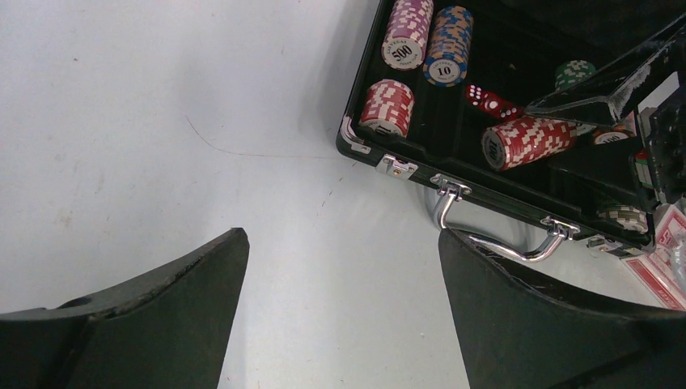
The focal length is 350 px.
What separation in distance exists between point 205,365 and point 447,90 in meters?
0.304

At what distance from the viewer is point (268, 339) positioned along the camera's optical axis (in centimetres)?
23.0

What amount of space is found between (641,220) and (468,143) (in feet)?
0.520

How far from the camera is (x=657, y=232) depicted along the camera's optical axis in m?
0.333

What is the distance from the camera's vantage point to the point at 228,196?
25.7 cm

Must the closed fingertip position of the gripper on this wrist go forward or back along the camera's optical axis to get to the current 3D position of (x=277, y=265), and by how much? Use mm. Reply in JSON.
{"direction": "forward", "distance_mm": 99}

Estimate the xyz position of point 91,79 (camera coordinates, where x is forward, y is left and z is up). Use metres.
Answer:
(0.261, 0.192, 0.087)

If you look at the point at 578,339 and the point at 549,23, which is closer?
the point at 578,339

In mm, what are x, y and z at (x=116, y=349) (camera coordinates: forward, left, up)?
(65, 43, -29)

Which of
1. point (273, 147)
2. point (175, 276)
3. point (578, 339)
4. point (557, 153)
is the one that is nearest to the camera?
point (578, 339)

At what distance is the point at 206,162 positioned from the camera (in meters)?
0.262

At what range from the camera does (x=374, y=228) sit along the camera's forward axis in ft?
0.913

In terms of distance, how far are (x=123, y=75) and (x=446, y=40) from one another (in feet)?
0.895

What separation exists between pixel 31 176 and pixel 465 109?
339 mm

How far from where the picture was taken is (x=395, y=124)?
263 millimetres

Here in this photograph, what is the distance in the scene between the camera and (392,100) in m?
0.268

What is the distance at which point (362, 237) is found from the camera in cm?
27.3

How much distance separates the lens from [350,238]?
27.0cm

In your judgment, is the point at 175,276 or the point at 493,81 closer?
the point at 175,276

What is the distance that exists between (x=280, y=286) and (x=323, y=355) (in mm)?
55

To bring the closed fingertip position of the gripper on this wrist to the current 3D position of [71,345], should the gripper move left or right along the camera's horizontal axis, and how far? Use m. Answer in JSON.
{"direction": "left", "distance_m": 0.041}

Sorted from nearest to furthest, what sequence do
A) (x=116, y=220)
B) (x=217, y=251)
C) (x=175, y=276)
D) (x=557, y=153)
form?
1. (x=175, y=276)
2. (x=217, y=251)
3. (x=116, y=220)
4. (x=557, y=153)

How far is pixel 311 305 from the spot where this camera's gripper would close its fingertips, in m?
0.115

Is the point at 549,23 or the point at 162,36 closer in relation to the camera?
the point at 162,36

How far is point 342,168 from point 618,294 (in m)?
0.281

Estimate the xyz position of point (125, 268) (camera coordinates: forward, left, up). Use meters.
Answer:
(0.223, 0.142, -0.047)

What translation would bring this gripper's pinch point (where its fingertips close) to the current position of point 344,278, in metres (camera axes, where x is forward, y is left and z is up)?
(0.109, -0.002, -0.044)
